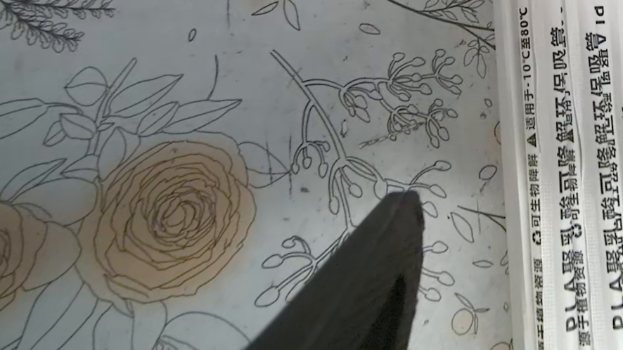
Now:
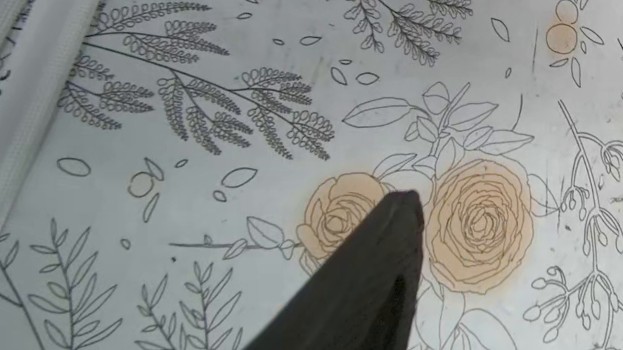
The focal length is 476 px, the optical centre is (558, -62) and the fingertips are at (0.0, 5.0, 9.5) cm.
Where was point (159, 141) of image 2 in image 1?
out of view
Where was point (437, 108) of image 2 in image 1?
[89, 98]
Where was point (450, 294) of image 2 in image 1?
[142, 307]
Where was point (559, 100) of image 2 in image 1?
[272, 51]
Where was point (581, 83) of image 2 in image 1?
[300, 26]
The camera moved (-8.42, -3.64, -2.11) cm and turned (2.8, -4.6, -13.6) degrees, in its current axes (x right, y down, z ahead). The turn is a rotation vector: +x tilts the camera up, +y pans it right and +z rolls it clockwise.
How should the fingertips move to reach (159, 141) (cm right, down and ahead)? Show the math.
Match in image 1: out of view, so can't triangulate
Estimated depth ≈ 13.4 cm
Right of the camera ≈ -11.3 cm
Down from the camera ≈ 5.4 cm
From the fingertips = (right, down, depth) - fingertips = (-11.3, 5.4, 13.4) - (0.0, 5.0, 9.5) = (-11.3, 0.4, 3.9) cm
Between the fingers? no
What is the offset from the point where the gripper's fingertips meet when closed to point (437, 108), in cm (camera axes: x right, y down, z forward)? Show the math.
Match in image 1: (89, 98)
Lens distortion: small
Without the rotation = (89, 98) rotated by (-2.8, 4.6, 13.6) degrees = (129, 7)
Parallax in x = 129 - 437 = -308 px
Pixels from centre = 129 - 558 = -429 px
Depth = (focal length * move right - pixels from centre * move ahead) / parallax = (476 * (-8.42) - (-429) * (-2.11)) / (-308) = (-4007.92 - 905.19) / (-308) = -4913.11 / (-308) = 16.0 cm
Right of the camera ≈ -4.1 cm
Down from the camera ≈ 5.4 cm
From the fingertips = (right, down, depth) - fingertips = (-4.1, 5.4, 16.0) - (0.0, 5.0, 9.5) = (-4.1, 0.4, 6.5) cm
Between the fingers? no
